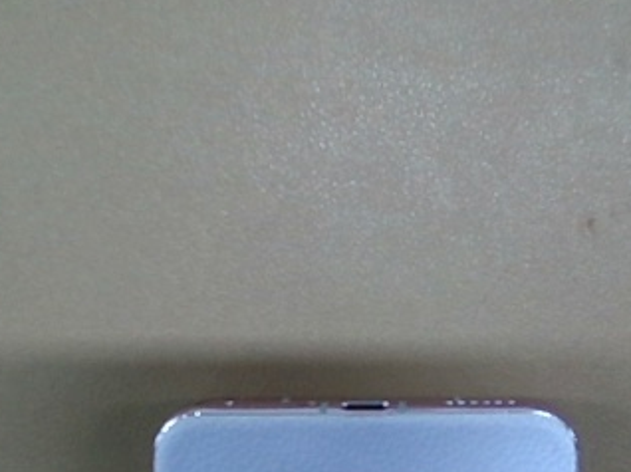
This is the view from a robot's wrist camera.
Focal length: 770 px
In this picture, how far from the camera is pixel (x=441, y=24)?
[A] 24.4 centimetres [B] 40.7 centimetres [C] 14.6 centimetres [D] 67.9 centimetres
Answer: [C]
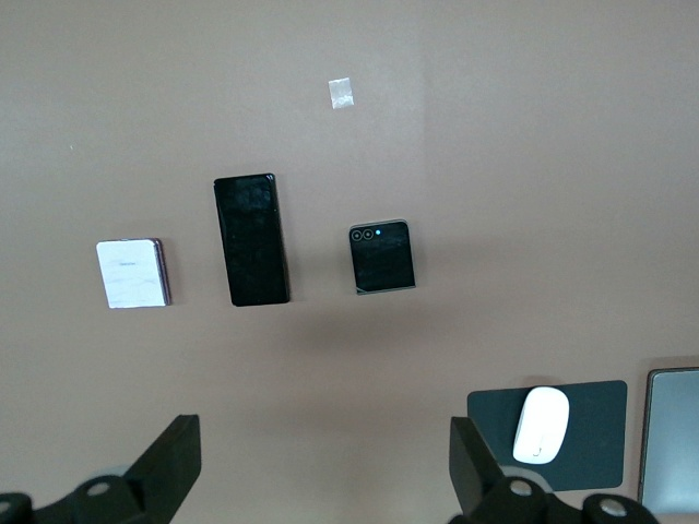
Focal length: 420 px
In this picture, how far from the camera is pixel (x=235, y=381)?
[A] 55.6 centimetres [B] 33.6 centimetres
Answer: [A]
